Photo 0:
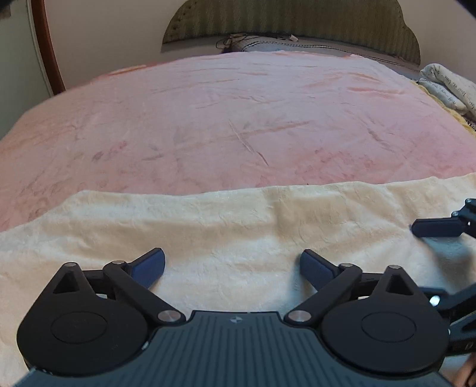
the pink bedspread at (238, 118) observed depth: 265 mm
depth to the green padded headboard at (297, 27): 1028 mm
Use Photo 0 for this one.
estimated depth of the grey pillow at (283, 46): 793 mm
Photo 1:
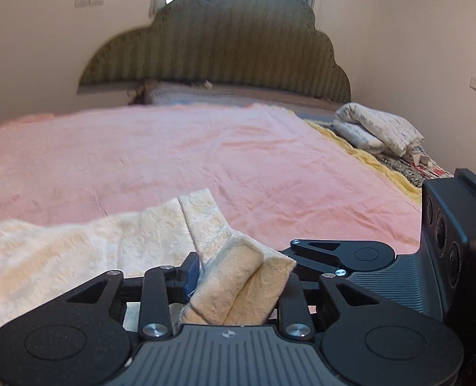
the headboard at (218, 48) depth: 1303 mm
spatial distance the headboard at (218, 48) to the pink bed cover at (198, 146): 1150 mm
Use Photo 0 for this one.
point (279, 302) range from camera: 113 mm
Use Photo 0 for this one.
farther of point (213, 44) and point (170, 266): point (213, 44)
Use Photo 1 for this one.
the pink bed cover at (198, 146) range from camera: 464 mm
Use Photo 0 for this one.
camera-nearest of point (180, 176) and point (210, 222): point (210, 222)
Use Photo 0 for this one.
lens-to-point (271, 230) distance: 142 mm
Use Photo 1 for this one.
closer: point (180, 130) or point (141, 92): point (180, 130)
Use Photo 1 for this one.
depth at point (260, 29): 1330 mm
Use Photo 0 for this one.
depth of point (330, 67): 443 mm
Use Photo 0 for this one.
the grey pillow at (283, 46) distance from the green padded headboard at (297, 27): 494 mm
